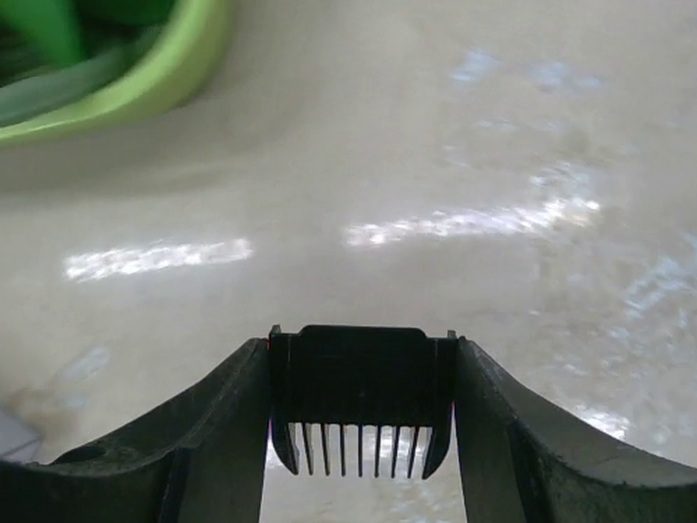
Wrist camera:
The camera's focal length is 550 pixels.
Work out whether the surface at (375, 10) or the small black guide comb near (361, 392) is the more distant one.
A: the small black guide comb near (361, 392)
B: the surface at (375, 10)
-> B
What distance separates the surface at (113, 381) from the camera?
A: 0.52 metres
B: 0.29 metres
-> B
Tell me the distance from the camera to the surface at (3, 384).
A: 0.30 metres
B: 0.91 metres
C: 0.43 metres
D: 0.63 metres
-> A
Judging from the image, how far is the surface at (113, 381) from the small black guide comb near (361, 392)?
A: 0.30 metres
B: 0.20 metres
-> B
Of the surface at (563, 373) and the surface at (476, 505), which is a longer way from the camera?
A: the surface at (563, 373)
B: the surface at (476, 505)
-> A
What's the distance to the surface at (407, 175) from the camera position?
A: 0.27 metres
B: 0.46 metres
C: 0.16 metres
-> A
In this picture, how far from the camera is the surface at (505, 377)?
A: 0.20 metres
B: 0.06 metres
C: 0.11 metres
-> C
